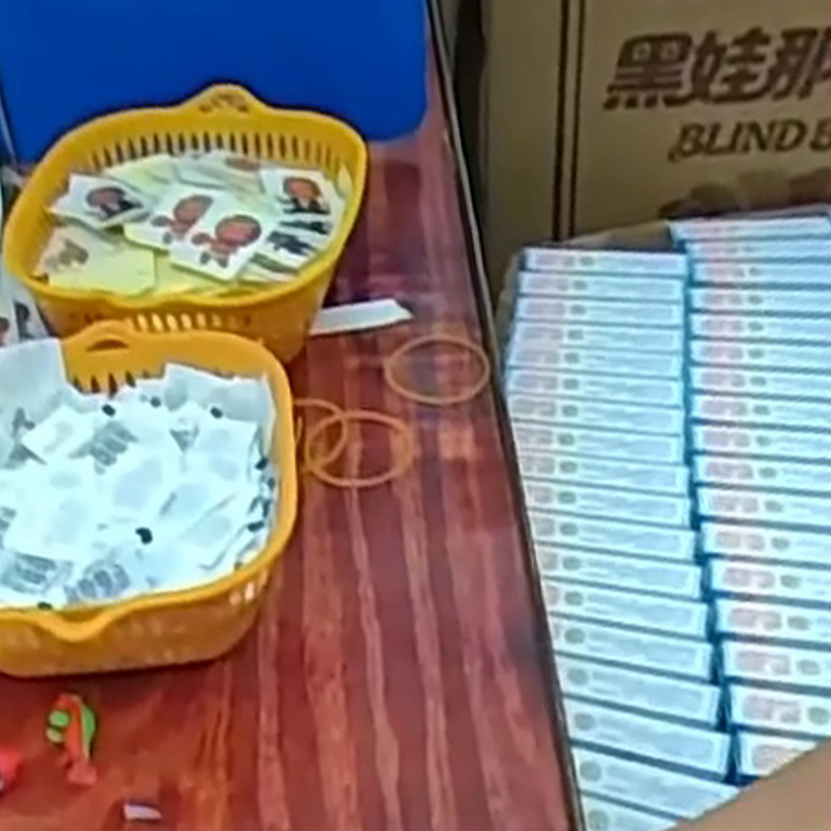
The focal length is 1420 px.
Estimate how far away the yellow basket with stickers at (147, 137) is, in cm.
62.9
